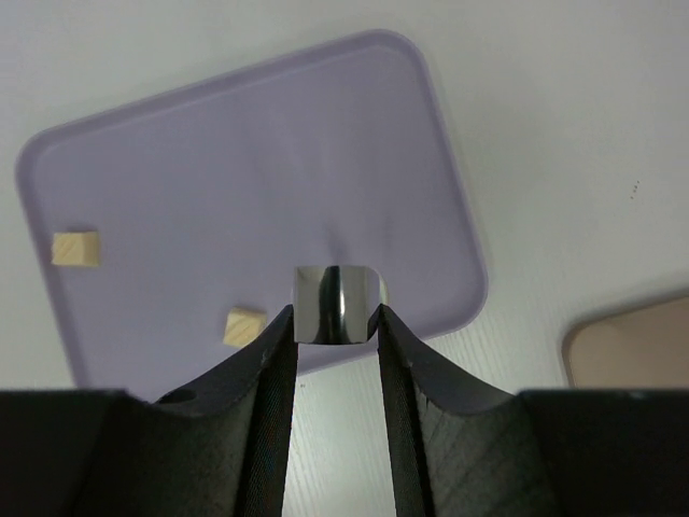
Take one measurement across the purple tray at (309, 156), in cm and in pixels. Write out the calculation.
True size ≈ 31.4 cm
Edges: (48, 286), (454, 168)
Apparent size = √((454 - 48)² + (286 - 168)²) = 423 px
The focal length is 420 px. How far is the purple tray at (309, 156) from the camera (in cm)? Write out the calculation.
Depth = focal length · true size / apparent size = 420 · 31.4 / 423 = 31.2 cm
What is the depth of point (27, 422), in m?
0.033
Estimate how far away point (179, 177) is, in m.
0.311
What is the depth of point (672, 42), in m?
0.304
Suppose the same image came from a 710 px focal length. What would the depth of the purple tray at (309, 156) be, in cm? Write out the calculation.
Depth = focal length · true size / apparent size = 710 · 31.4 / 423 = 52.7 cm
